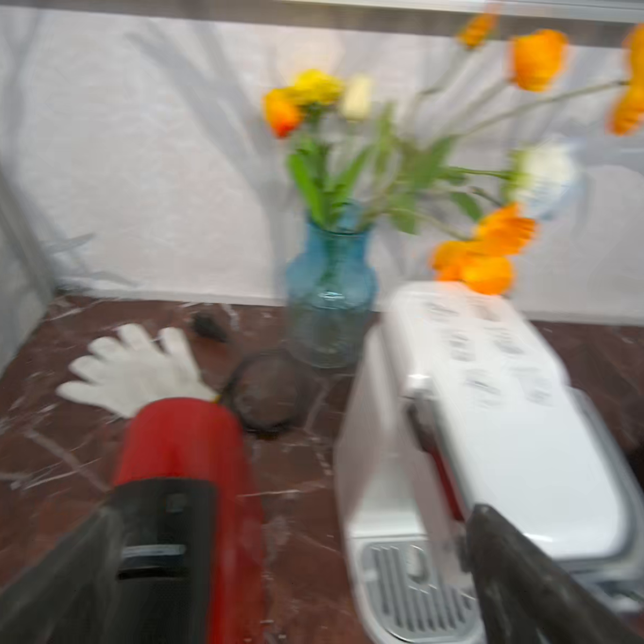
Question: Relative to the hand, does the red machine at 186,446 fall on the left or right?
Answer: left

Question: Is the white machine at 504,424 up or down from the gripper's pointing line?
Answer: down

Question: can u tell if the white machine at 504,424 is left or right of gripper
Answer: right

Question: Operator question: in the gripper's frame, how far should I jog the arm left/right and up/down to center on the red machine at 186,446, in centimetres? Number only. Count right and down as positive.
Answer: (-6.6, 7.9)

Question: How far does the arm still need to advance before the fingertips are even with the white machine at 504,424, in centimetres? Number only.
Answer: 8.6

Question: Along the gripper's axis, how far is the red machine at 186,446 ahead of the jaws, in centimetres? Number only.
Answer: 10.5

